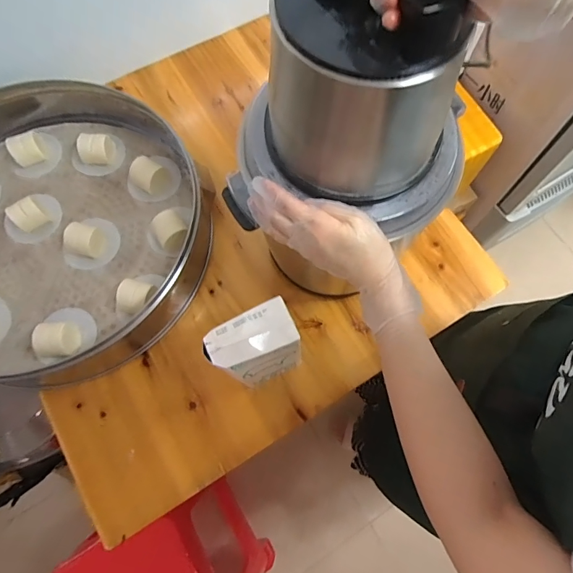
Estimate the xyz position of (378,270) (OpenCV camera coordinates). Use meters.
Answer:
(0.088, -0.015, 0.368)

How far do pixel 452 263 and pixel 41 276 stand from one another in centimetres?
71.0

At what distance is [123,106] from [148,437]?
1.880ft

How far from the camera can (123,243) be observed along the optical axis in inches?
27.60

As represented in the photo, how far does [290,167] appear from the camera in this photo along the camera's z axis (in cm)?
40.4

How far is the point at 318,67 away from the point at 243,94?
23.62 inches

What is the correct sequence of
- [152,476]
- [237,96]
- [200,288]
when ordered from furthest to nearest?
[237,96], [200,288], [152,476]

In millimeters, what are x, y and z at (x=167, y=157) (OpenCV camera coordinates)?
(-220, -241, 754)

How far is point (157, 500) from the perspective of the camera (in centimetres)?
57.8

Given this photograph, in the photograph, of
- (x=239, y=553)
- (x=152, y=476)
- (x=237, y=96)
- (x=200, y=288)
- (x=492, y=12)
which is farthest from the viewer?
(x=239, y=553)

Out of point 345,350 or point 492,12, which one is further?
point 345,350

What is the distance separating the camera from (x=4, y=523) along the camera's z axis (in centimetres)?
152.8

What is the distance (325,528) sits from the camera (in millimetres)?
1203

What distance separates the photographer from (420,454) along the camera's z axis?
313 millimetres

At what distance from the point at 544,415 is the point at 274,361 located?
0.334 metres

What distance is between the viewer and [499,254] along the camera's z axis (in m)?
1.495

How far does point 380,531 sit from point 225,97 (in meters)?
1.303

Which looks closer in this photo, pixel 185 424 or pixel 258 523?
pixel 185 424

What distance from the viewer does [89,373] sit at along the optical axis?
2.085ft

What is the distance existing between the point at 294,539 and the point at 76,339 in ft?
3.090

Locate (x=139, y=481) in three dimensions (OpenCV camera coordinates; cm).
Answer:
(-21.2, 28.4, 58.5)

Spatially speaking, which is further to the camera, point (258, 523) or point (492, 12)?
point (258, 523)

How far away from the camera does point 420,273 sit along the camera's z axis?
0.683m
